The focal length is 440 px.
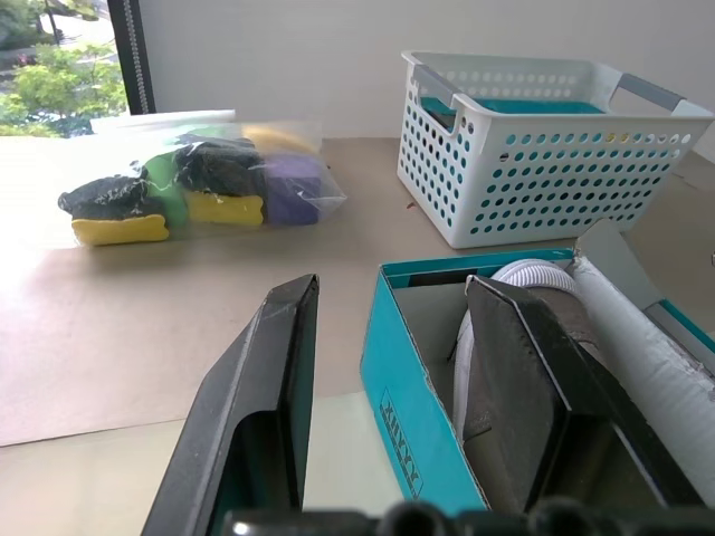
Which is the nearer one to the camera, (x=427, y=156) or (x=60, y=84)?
(x=427, y=156)

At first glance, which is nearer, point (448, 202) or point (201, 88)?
point (448, 202)

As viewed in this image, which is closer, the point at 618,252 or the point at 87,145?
the point at 618,252

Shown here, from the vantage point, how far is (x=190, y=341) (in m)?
0.295

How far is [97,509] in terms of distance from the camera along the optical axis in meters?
0.205

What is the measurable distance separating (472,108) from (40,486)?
0.345m

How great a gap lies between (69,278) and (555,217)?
417 millimetres

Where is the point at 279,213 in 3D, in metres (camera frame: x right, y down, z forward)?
(-0.069, -0.050, 0.393)

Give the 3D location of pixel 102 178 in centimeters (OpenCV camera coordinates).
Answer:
(-20.0, -7.2, 34.0)

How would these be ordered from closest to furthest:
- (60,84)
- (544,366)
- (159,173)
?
(544,366), (159,173), (60,84)

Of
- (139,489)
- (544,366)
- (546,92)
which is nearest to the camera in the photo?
(544,366)

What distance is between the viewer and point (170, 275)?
0.345m

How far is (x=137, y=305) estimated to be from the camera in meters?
0.315

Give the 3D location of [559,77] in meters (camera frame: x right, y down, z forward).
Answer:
(0.218, -0.208, 0.469)

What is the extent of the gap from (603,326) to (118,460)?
26.6cm

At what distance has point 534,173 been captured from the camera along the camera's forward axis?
1.195ft

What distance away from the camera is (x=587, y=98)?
1.629ft

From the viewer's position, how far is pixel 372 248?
15.67 inches

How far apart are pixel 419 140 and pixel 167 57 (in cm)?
35.5

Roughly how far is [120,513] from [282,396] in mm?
201

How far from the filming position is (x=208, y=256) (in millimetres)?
369

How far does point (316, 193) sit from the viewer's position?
391 millimetres

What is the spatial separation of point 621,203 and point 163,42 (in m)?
0.553
